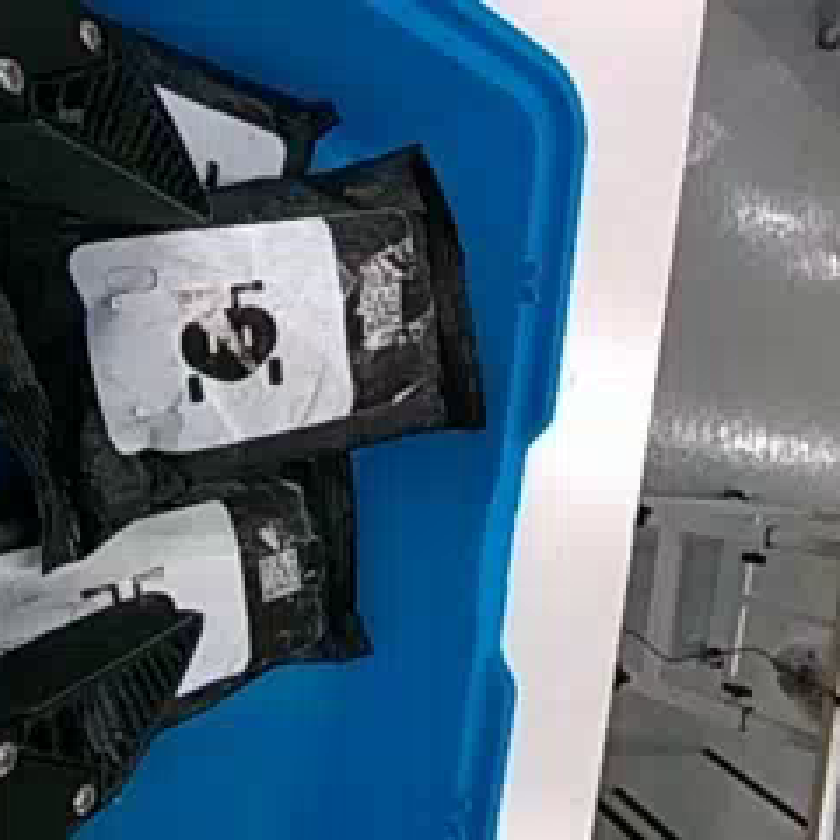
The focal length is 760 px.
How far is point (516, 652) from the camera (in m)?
0.39
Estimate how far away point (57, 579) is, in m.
0.19
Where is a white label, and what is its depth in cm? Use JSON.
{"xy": [218, 334], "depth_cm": 19.6}
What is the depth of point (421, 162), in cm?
22.9
